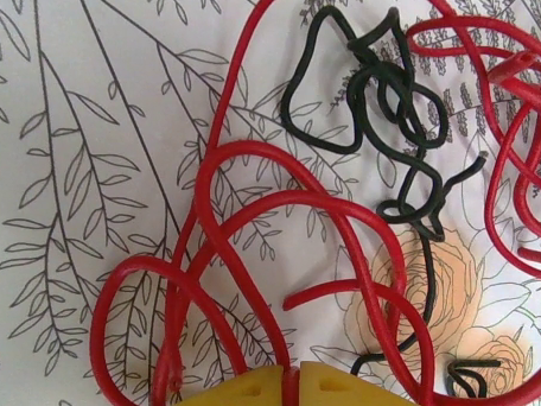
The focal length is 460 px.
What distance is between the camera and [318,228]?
0.338 feet

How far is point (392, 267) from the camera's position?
0.367 feet

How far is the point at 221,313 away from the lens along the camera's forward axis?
9.0 cm

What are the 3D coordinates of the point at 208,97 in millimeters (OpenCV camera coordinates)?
(-12, -20, 90)

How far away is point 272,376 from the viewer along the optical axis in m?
0.082

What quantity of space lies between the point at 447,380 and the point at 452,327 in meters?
0.016

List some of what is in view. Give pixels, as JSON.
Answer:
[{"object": "kinked black cable", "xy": [371, 94]}]

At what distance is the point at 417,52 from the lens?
0.105 metres

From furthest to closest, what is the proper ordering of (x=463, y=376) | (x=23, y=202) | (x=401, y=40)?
1. (x=463, y=376)
2. (x=401, y=40)
3. (x=23, y=202)

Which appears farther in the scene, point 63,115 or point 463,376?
point 463,376

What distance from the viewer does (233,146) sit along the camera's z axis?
89 mm

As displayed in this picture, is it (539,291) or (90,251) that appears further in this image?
(539,291)

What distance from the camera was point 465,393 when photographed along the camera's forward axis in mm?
129

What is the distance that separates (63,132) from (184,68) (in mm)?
25

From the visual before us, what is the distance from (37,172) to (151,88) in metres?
0.025

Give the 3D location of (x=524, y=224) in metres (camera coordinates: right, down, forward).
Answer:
(0.065, 0.006, 0.115)

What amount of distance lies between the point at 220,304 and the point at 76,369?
0.100ft

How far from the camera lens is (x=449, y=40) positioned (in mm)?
108
